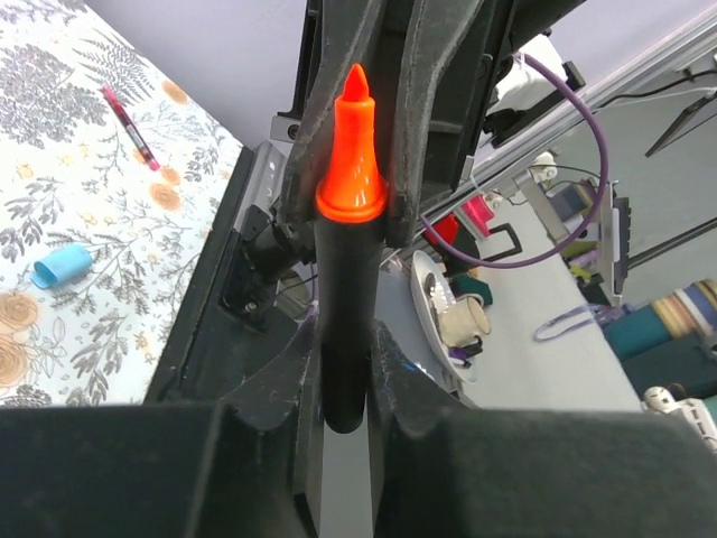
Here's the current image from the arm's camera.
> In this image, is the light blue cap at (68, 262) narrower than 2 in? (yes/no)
yes
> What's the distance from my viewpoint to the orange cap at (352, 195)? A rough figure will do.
3 in
